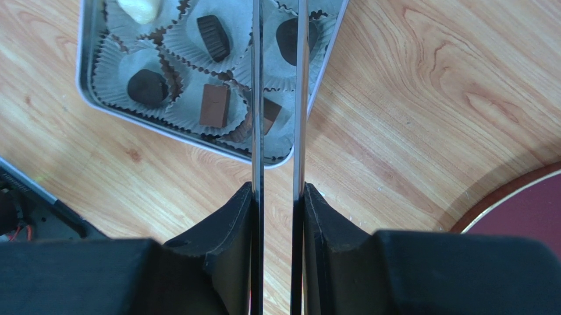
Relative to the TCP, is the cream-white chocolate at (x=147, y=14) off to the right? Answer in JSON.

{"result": false}

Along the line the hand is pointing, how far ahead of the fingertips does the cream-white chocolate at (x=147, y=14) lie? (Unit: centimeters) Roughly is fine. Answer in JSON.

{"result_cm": 15}

